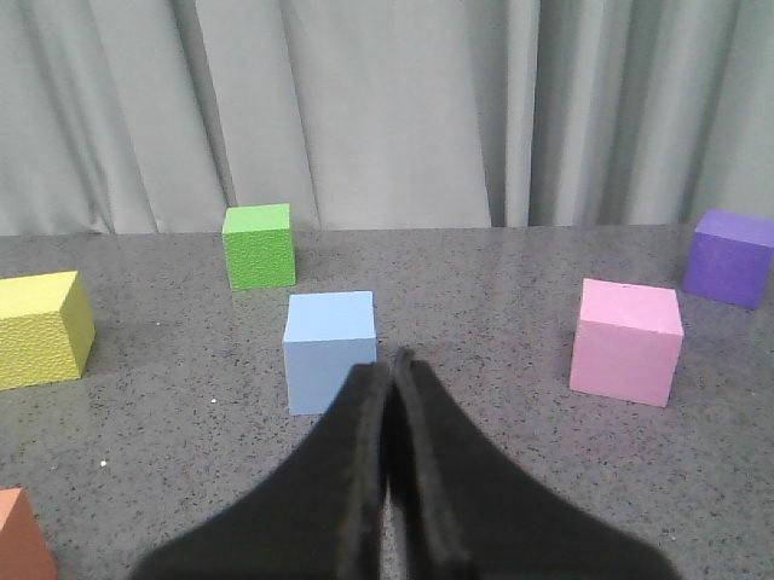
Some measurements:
Prompt: hey, in this photo is the yellow cube near (46,325) on the left or right side of the green cube near (256,230)?
Response: Left

Prompt: To get to the green cube near (256,230), does the yellow cube near (46,325) need to travel up or down in the frame?
Response: Up

Prompt: Which way must the purple cube near (732,248) move to reach the yellow cube near (46,325), left or right?
Response: Left

Prompt: Is the green cube near (256,230) wider than 0.1 m in width? (Y/N)
Response: N

